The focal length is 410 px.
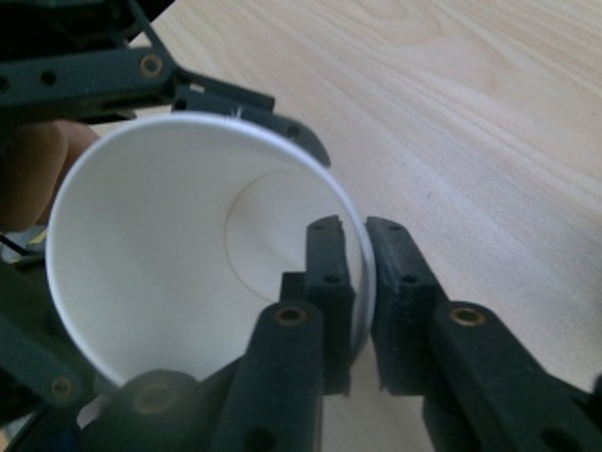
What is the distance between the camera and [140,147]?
0.272 feet

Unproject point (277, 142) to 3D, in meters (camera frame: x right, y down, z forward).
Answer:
(-0.004, -0.016, 0.078)

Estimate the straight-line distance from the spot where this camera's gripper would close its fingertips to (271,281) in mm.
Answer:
50

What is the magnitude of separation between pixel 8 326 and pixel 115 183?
0.04m

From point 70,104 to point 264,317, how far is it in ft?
0.23

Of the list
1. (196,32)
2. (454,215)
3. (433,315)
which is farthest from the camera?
(196,32)

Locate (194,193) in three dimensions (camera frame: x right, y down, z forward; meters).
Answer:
(-0.028, -0.009, 0.108)

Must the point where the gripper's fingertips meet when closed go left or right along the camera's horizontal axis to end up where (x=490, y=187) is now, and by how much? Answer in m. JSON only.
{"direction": "right", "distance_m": 0.075}

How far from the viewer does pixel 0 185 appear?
4.90 inches

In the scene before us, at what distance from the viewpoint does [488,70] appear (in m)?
0.21

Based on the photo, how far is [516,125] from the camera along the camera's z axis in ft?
0.63

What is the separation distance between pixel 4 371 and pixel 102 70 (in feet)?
0.26

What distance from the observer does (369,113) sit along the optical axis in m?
0.23

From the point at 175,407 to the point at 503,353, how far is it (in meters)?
0.05

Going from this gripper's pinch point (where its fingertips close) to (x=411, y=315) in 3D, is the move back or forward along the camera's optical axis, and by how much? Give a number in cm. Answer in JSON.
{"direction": "back", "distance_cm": 3.6}

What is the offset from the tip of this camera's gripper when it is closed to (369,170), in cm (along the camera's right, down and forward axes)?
(2.4, -3.6, 10.7)

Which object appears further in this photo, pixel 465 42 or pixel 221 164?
pixel 465 42

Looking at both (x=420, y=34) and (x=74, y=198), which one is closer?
(x=74, y=198)

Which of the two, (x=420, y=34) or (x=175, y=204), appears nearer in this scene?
(x=175, y=204)

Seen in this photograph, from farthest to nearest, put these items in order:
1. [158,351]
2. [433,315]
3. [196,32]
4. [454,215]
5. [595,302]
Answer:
1. [196,32]
2. [454,215]
3. [595,302]
4. [158,351]
5. [433,315]

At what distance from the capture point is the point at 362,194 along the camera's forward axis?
0.21 meters

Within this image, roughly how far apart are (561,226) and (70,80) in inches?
7.16

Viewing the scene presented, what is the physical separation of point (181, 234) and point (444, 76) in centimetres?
17.6

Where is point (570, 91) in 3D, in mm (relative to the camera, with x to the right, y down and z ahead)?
(128, -64, 188)

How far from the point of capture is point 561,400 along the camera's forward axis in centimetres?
5.0

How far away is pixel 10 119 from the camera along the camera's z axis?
0.10m

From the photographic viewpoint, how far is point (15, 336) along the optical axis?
0.10 m
